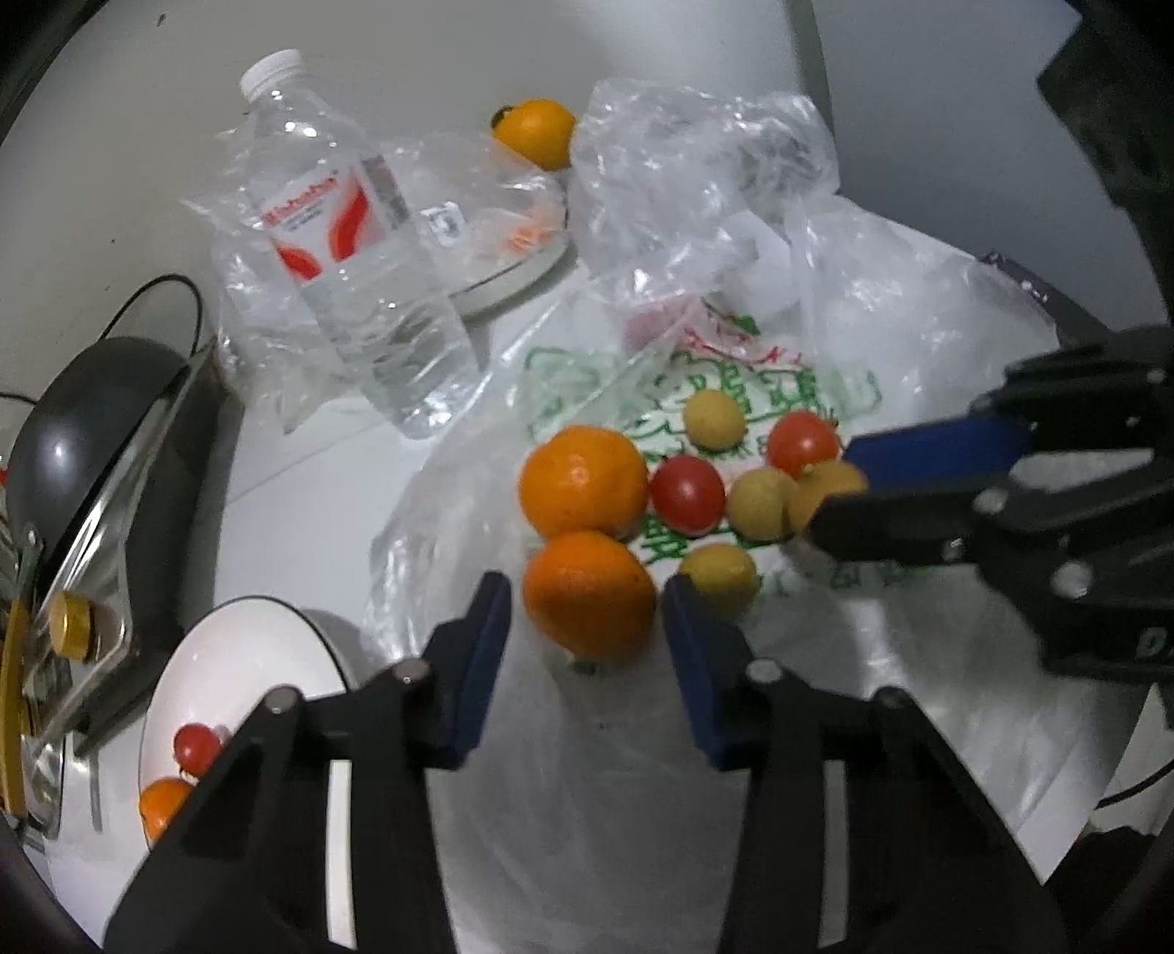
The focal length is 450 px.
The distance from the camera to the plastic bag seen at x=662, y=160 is 0.17 m.
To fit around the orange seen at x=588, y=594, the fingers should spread 0.04 m.
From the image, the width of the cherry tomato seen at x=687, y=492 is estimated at 0.03 m.
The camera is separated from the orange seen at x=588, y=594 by 0.12 m.
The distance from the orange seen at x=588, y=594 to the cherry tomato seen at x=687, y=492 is 0.05 m.
